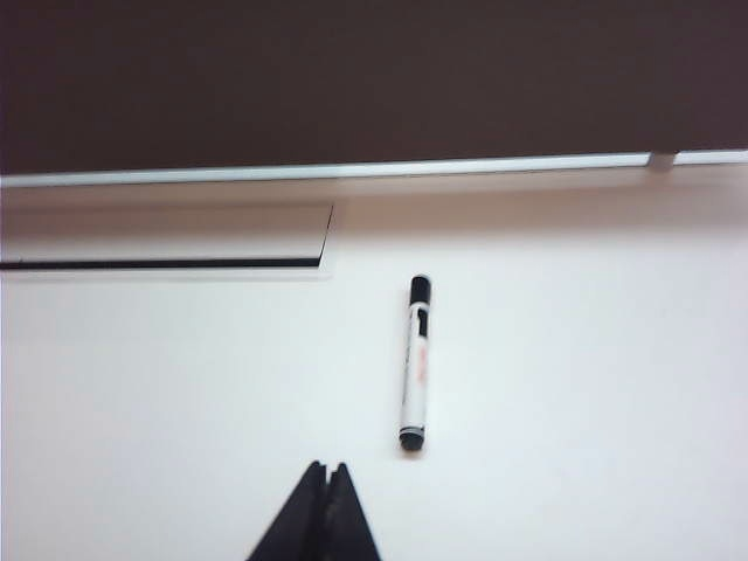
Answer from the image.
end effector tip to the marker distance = 27.4 cm
